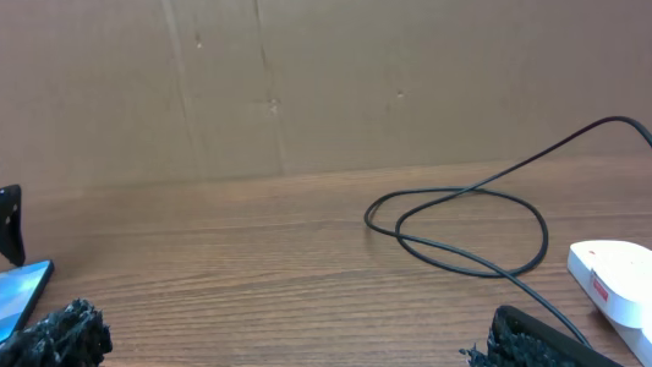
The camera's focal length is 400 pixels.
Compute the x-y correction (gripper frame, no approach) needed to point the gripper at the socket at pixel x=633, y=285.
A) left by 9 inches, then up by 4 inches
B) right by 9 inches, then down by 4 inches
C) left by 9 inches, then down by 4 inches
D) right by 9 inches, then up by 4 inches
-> B
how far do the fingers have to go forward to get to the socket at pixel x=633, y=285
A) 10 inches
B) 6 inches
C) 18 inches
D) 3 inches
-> B
